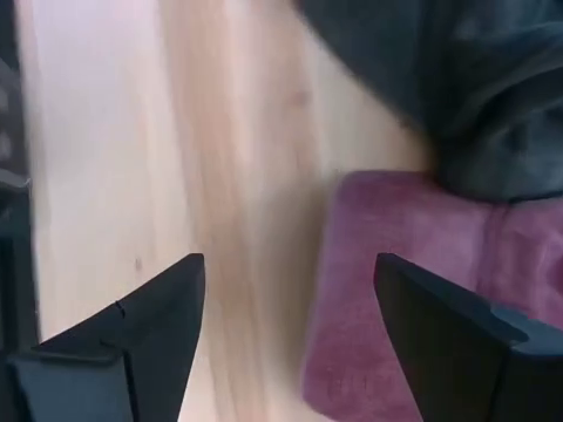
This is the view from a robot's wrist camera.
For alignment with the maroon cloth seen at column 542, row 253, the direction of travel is right.
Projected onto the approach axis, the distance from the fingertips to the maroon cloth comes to 68 millimetres.
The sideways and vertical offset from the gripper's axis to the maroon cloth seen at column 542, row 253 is 124 millimetres right and 27 millimetres down.
